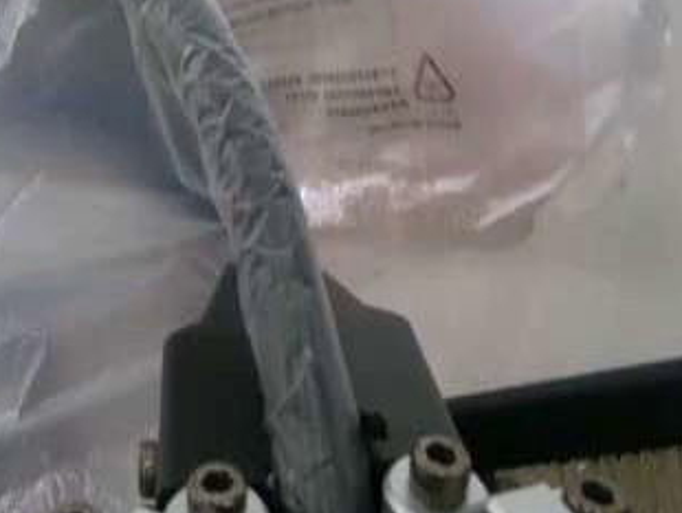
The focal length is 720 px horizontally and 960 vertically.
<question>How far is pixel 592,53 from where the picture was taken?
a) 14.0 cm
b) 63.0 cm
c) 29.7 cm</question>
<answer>c)</answer>
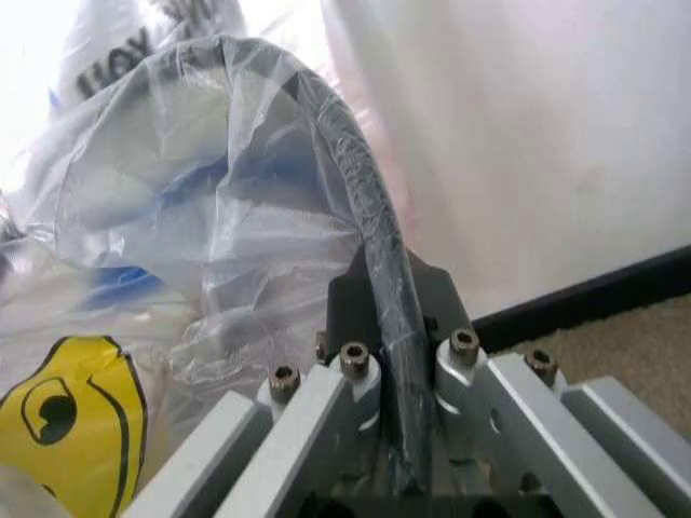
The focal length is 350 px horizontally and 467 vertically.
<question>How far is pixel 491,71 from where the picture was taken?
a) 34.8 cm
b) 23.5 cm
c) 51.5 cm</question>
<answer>a)</answer>
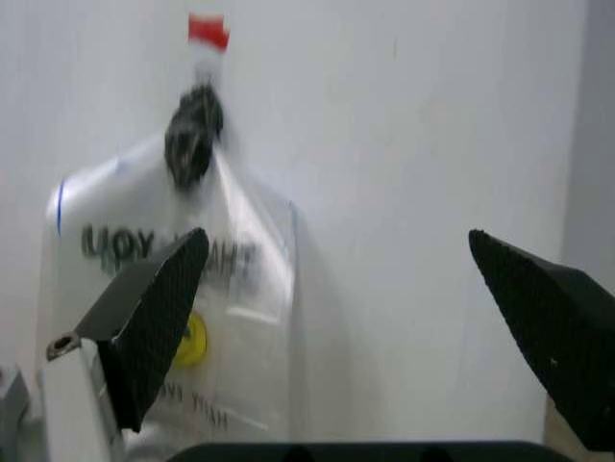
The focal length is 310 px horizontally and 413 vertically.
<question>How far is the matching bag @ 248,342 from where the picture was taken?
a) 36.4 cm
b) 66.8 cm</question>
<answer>a)</answer>
